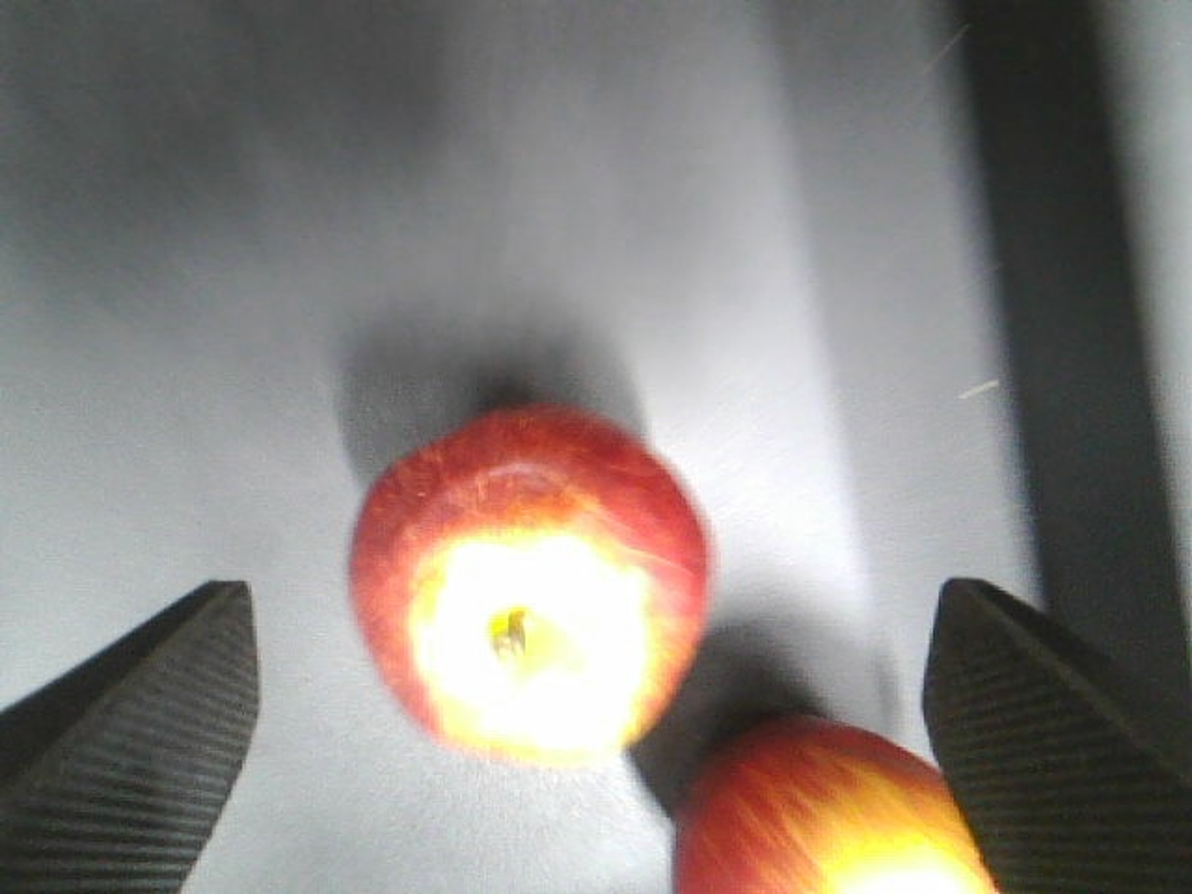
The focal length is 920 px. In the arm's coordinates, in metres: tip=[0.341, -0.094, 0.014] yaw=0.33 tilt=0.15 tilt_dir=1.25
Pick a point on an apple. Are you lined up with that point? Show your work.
Apple: at (531, 550)
Spot straight below the gripper: (574, 542)
Gap right in the image ~ -0.007 m
Gap up in the image ~ -0.002 m
Image right, in the arm's axes = (cos(yaw), sin(yaw)) = (cos(0.33), sin(0.33)) = (0.946, 0.324)
Image up, in the arm's axes = (-sin(yaw), cos(yaw)) = (-0.324, 0.946)
Move = gap right * image right + gap up * image up = -0.007 * (0.946, 0.324) + (-0.002) * (-0.324, 0.946) = (-0.006, -0.004) m
New position = tip + move = (0.341, -0.094) + (-0.006, -0.004) = (0.335, -0.098) m
Length of the move = sqrt((-0.006)**2 + (-0.004)**2) = 0.007 m
Lined up (within 0.02 m)? 0.007 < 0.02, so yes
